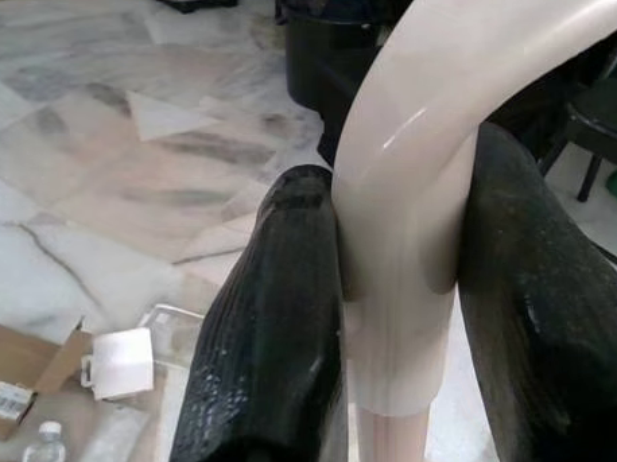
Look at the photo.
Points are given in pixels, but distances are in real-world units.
How far is it from point (466, 143) over to point (375, 77)? Tell me briefly. Straight-line distance, point (466, 143) to point (375, 77): 1.6 centimetres.
Quick one: depth of point (134, 329)? Tell me briefly. Point (134, 329) sits 86.5 centimetres from the camera.
At what distance from the camera does point (426, 245) appear? Use a full sentence. Relative to the camera, point (426, 245) sits at a depth of 7.7 centimetres.
If you measured from the camera, would point (78, 213) or point (466, 143) be closer? Use a full sentence. Comparing point (78, 213) and point (466, 143), the smaller distance from the camera belongs to point (466, 143).
Camera-to-point (38, 191) range? Tell me briefly. The distance from the camera to point (38, 191) is 112.2 centimetres.
At what distance from the camera does point (375, 77) appear? Use a full sentence. In this image, the depth of point (375, 77) is roughly 7.5 centimetres.
Point (78, 213) and point (38, 191): distance? Tell me briefly. The straight-line distance between point (78, 213) and point (38, 191) is 11.4 centimetres.
How far are point (167, 280) and point (426, 245) from each other? Tell me briefly. Between point (167, 280) and point (426, 245), the distance is 94.0 centimetres.
